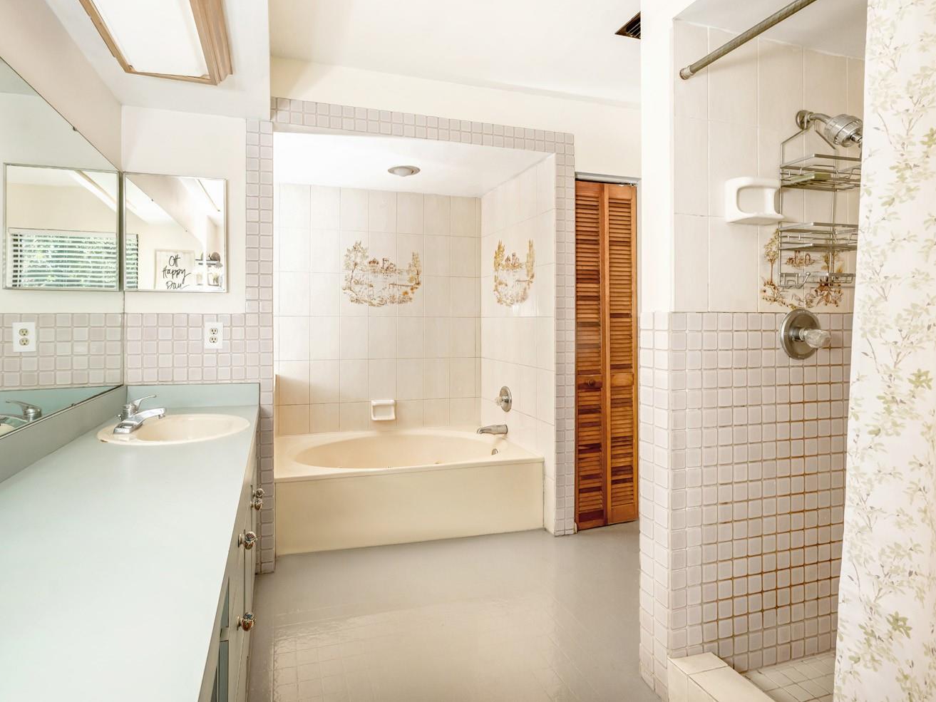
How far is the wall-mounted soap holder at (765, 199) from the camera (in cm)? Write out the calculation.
Opposite edges: (724, 215), (784, 216)
Physical span ≈ 19.2 cm
Span in the image = √((784 − 724)² + (216 − 215)²) = 60 px
Focal length ≈ 550 px
Distance from the camera = focal length × physical span / span in the image = 550 × 19.2 / 60 = 176.0 cm
